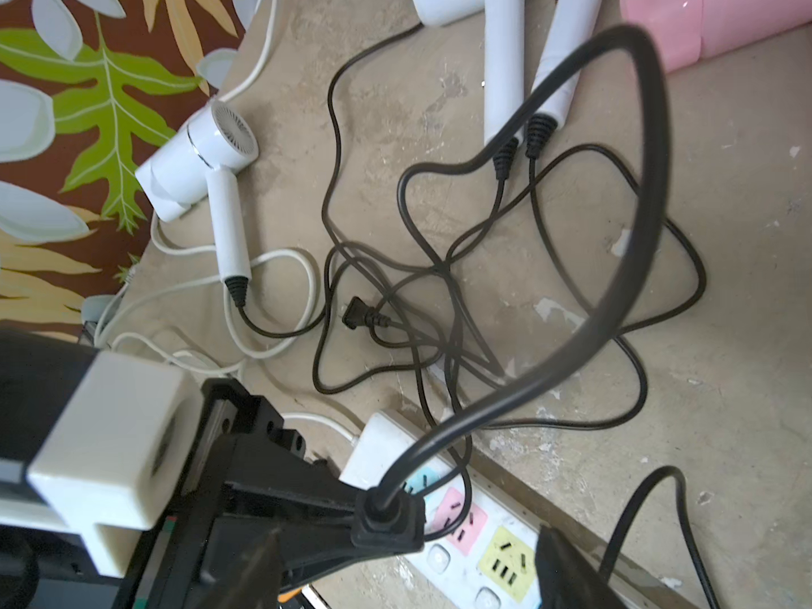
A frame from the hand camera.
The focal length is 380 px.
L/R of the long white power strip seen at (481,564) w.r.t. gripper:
right
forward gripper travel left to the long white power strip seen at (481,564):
0.114 meters
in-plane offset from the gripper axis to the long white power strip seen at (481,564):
right: 0.053 meters, down: 0.167 meters
